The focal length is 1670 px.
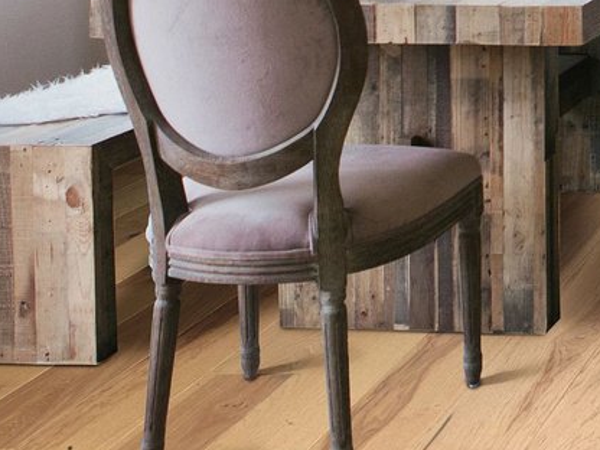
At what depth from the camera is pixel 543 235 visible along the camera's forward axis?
323 centimetres

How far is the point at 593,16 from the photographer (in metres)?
2.86

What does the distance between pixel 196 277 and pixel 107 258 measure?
0.66 meters

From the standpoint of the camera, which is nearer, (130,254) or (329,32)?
(329,32)

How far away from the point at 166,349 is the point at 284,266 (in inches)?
9.6

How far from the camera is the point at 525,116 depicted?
3193 millimetres

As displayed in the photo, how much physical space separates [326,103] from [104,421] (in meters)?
0.78

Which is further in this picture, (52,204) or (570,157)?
(570,157)

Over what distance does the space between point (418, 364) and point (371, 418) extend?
0.31 m

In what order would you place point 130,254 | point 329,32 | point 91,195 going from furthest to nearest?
point 130,254 > point 91,195 > point 329,32

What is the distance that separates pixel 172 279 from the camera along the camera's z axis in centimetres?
260

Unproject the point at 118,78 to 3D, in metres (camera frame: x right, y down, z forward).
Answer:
(-0.27, -0.22, 2.51)

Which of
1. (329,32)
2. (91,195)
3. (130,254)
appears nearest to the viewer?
(329,32)

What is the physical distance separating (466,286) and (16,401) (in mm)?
826

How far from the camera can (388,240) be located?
2574 millimetres

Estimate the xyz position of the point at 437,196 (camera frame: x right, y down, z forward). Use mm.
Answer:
(224, -46, 2717)

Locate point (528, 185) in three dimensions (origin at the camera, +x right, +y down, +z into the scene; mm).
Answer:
(442, -77, 3216)

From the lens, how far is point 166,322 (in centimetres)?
260

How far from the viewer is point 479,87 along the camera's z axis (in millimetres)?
3217

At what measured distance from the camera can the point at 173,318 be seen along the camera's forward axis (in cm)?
261

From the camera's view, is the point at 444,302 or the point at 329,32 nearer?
the point at 329,32

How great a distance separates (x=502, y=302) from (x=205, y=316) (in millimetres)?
641

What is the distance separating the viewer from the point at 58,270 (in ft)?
10.3
